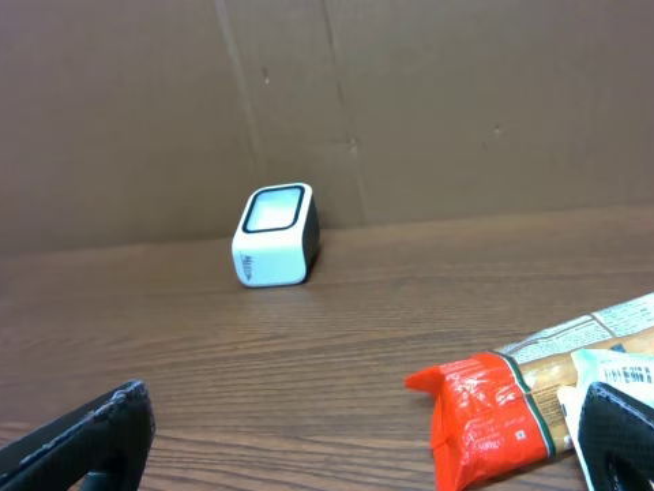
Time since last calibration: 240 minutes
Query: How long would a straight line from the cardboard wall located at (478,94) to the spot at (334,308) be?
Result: Roughly 31.6 cm
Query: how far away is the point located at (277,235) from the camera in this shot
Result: Roughly 52.2 cm
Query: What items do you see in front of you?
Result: A small white device, a red-ended packet and a whitish packet.
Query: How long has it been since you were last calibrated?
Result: It has been 240 minutes since my last calibration.
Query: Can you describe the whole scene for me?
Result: I'm looking at a dark wood-grain surface with a brown cardboard-like wall behind it. A small white device with a dark-edged panel on top sits near the wall, and shiny packets, one with a bright red end, lie at the lower right. Two dark gripper fingers show at the bottom corners.
